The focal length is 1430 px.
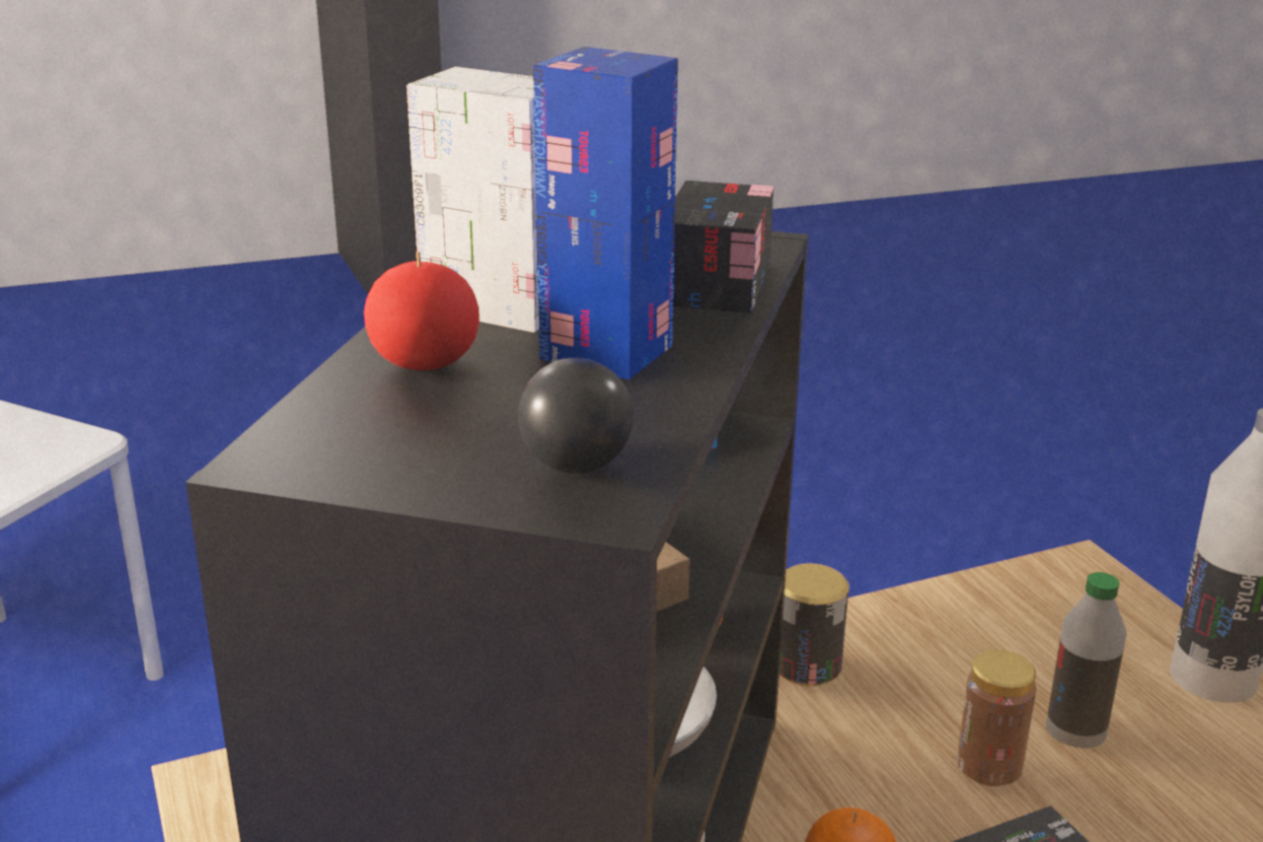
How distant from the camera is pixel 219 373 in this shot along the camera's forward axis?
3631mm

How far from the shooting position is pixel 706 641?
38.40 inches

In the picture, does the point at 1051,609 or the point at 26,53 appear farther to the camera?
the point at 26,53

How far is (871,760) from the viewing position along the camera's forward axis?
4.588 ft

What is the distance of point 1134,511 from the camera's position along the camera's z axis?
9.971 ft

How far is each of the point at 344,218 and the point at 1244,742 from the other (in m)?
3.298

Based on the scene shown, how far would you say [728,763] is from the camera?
4.499ft

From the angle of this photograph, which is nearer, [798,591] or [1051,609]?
[798,591]

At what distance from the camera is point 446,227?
1021 millimetres

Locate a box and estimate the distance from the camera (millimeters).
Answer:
[479,186], 995 millimeters

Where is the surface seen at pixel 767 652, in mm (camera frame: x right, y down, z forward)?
(132, 226, 1399)

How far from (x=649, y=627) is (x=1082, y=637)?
72.9cm

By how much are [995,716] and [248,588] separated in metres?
0.759

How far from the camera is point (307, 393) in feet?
3.055

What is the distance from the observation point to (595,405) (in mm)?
799

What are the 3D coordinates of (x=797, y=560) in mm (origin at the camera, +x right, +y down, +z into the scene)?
(331, 278, 2853)

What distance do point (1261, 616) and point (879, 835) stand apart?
50.7cm

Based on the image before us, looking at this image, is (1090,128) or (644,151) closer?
(644,151)
